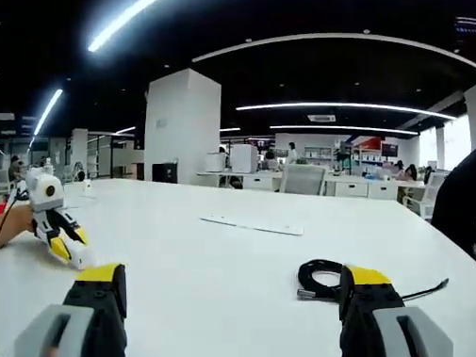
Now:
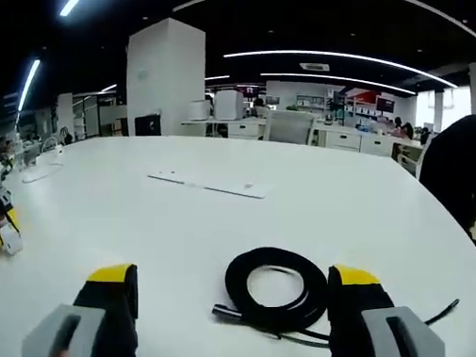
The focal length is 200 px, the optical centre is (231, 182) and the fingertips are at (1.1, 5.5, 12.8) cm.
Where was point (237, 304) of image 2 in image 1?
[308, 289]
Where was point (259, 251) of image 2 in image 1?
[315, 262]
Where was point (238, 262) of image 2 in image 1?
[304, 267]
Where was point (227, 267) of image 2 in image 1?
[298, 270]
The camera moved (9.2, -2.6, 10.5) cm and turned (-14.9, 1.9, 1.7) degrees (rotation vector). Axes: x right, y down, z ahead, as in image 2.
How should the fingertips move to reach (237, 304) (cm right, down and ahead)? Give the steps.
In image 1: (308, 289)
Lens distortion: too large to triangulate
Depth by eye: about 13.4 cm
Right of the camera: about 0.4 cm
Down from the camera: about 9.6 cm
From the fingertips = (right, down, depth) - fingertips = (0.4, 9.6, 13.4) - (1.1, 5.5, 12.8) = (-0.7, 4.1, 0.6) cm
Is that point where the fingertips would close? no
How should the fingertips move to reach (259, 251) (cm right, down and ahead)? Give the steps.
In image 1: (315, 262)
Lens distortion: too large to triangulate
Depth by eye: about 19.1 cm
Right of the camera: about 2.8 cm
Down from the camera: about 7.1 cm
From the fingertips = (right, down, depth) - fingertips = (2.8, 7.1, 19.1) - (1.1, 5.5, 12.8) = (1.7, 1.6, 6.3) cm
Is that point where the fingertips would close? no
